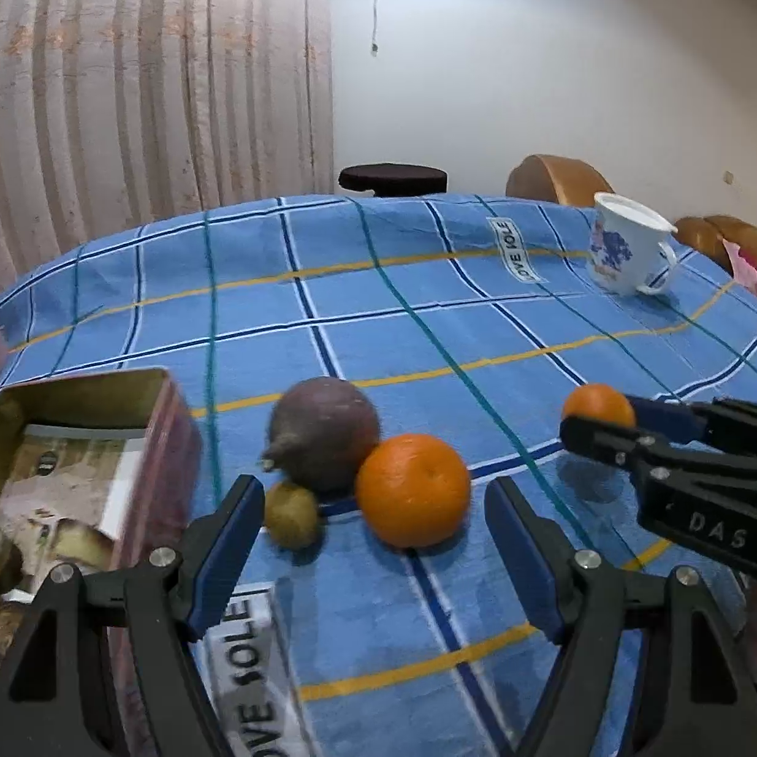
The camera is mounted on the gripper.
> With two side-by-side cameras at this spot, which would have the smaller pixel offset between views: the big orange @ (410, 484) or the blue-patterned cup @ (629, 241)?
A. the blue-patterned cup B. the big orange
A
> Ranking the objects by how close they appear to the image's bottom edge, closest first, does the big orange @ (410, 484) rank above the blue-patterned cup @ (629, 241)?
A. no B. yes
B
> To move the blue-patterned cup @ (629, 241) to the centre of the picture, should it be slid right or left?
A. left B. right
A
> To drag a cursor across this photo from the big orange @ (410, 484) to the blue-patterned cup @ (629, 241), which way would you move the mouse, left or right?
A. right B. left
A
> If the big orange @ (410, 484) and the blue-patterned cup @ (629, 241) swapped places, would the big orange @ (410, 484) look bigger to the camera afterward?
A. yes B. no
B
